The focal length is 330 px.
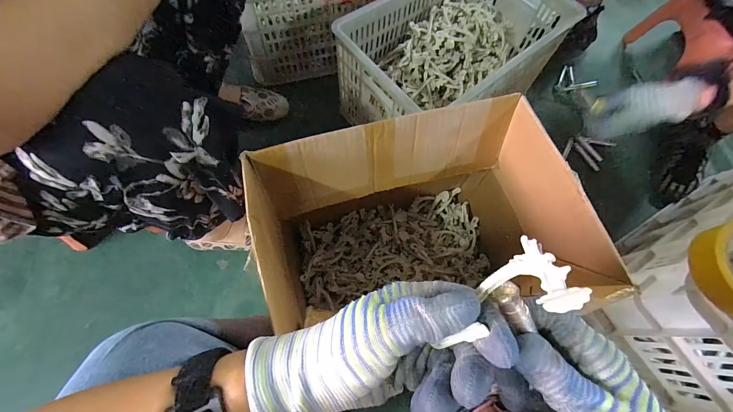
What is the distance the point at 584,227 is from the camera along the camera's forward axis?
15.85 inches

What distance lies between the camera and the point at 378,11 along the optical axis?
2.222 feet

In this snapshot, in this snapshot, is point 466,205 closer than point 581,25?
Yes

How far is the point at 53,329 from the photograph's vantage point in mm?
682

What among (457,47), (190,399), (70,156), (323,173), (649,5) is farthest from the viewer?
(649,5)

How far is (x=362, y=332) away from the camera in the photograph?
0.607 feet

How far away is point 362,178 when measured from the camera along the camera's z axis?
504 millimetres

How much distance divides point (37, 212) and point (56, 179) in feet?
0.364

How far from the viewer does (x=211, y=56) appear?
0.638 meters

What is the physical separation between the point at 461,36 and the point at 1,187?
32.62 inches

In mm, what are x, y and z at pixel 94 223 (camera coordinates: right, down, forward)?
(-381, 24, 458)

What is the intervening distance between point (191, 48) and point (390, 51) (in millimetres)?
434

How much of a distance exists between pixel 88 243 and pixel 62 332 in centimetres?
18.8

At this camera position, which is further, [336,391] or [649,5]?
[649,5]

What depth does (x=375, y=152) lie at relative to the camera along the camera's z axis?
1.527ft

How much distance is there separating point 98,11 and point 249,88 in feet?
1.745

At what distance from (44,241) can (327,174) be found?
711 mm

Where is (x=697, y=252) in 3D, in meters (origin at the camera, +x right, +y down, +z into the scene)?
(0.347, 0.049, 0.342)

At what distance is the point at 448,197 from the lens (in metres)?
0.708

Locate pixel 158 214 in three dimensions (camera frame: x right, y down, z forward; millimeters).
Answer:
(-263, 11, 414)

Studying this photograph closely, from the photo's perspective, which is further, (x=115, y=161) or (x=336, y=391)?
(x=115, y=161)

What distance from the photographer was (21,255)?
28.42 inches

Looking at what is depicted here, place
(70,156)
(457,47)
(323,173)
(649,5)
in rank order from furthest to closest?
(649,5), (457,47), (323,173), (70,156)
